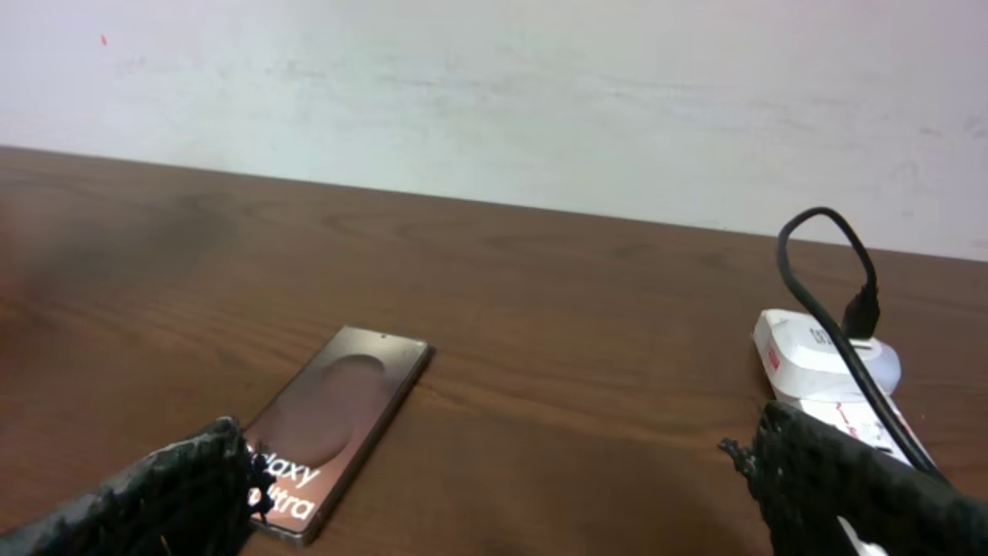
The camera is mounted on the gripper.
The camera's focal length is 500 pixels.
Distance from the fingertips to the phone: 9.5 inches.
